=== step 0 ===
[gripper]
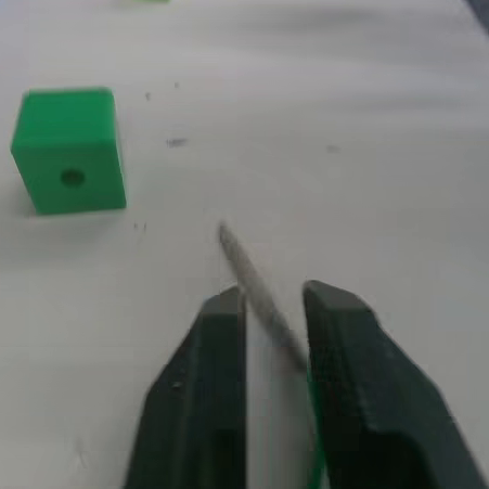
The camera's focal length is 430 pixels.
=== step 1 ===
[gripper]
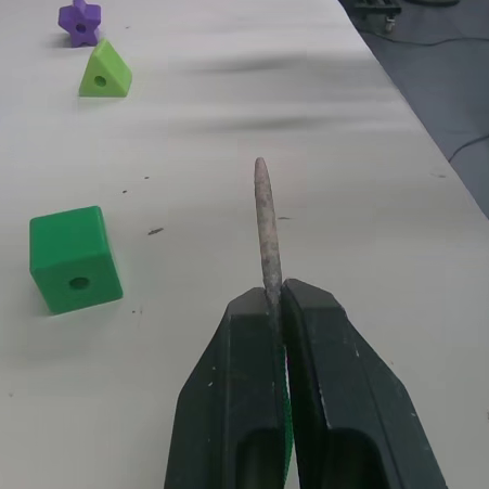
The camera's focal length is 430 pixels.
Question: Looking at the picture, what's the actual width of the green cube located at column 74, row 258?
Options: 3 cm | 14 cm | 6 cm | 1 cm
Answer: 3 cm

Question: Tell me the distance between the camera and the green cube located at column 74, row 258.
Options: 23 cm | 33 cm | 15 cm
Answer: 15 cm

